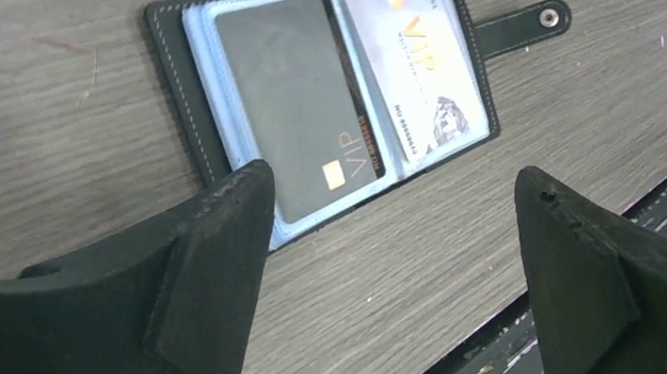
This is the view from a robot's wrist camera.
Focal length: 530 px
Suppose the image were accidentally flipped top-to-bottom. On which side of centre would the card holder @ (172,57) then be, right or left?
(A) right
(B) left
B
Measured horizontally, which is nearer the right border of the photo: the dark card @ (286,94) or the white card @ (421,57)?
(A) the dark card
(B) the white card
B
Pick the item nearer the photo's left edge: the white card @ (421,57) or the dark card @ (286,94)?
(A) the dark card
(B) the white card
A
